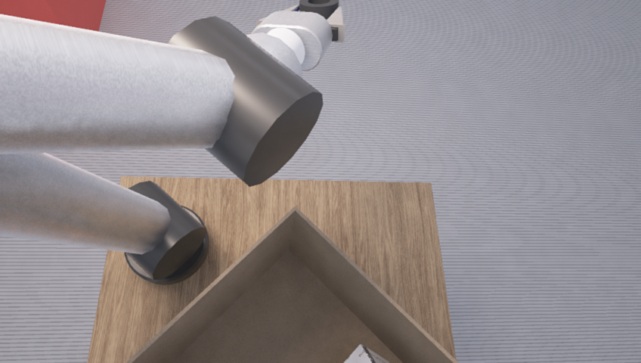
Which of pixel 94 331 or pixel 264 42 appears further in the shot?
pixel 94 331

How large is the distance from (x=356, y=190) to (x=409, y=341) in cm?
32.1

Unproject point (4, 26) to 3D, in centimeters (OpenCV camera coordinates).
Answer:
(-17.0, -8.3, 22.1)

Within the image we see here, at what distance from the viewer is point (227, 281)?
54.9cm

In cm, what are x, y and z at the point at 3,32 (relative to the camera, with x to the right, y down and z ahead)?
(-16.8, -7.9, 21.8)

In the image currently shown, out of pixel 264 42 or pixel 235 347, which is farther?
pixel 235 347

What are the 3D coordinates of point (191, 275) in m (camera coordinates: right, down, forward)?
(-0.223, 0.163, 0.714)

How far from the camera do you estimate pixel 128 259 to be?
2.248ft

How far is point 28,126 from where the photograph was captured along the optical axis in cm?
22.9

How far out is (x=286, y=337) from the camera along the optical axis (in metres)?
0.694

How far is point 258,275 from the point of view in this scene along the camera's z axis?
2.310ft

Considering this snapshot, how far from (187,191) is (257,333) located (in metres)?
0.291

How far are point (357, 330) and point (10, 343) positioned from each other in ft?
3.647

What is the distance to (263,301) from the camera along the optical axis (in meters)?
0.713

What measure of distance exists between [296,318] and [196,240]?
21.9 centimetres

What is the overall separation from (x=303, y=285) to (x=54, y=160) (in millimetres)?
462

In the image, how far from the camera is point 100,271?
1.311m

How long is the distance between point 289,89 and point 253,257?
0.303 m

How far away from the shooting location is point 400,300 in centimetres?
74.2

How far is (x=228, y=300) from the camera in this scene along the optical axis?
652 millimetres
